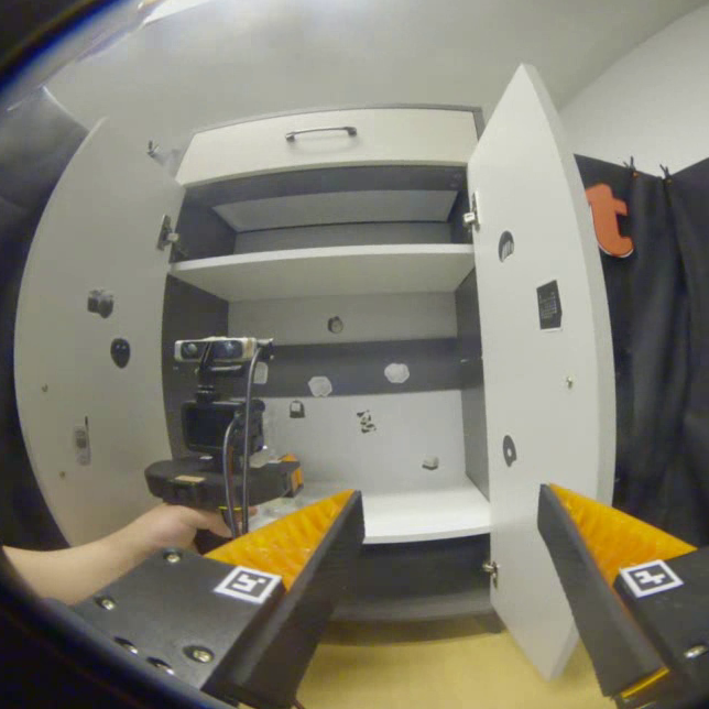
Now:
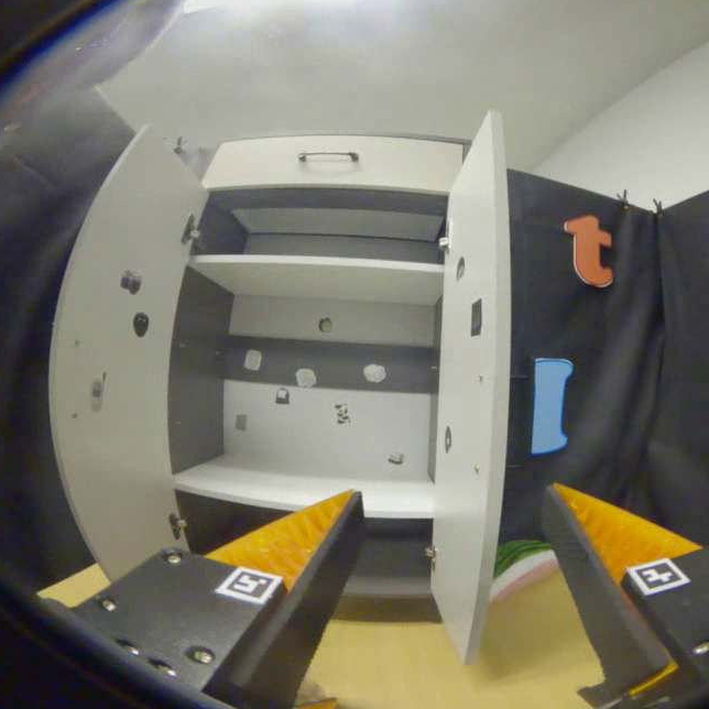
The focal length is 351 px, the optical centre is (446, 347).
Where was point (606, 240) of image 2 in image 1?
[621, 209]
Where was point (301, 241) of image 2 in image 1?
[296, 234]
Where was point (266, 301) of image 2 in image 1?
[266, 305]
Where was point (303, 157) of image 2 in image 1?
[291, 138]
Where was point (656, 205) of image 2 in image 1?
[664, 171]
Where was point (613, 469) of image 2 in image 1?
[653, 448]
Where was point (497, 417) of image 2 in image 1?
[601, 434]
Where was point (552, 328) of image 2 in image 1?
hidden
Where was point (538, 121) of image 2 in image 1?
hidden
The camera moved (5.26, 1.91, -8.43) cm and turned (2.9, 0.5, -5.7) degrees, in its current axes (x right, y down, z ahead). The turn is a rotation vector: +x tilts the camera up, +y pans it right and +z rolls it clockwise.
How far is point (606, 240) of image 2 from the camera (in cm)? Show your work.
Match in image 1: (621, 209)
Lens distortion: too large to triangulate
Depth: about 110.8 cm
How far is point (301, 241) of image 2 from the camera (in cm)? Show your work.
Match in image 1: (296, 234)
Lens distortion: too large to triangulate
Depth: about 79.1 cm
